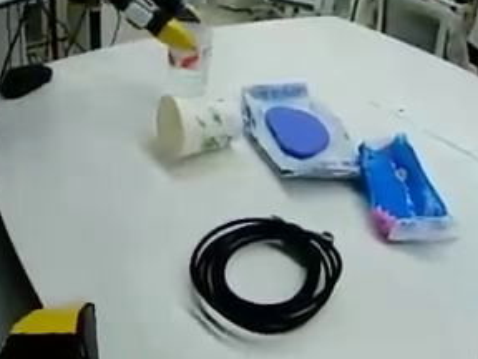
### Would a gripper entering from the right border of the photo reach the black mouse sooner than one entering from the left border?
No

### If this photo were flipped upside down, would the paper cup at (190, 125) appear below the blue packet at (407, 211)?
Yes

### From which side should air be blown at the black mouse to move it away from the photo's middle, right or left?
Right

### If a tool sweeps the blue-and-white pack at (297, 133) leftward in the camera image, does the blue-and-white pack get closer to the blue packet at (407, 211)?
No

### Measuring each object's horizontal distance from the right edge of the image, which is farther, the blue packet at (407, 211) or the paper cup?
The paper cup

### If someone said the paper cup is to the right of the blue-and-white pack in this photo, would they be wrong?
Yes

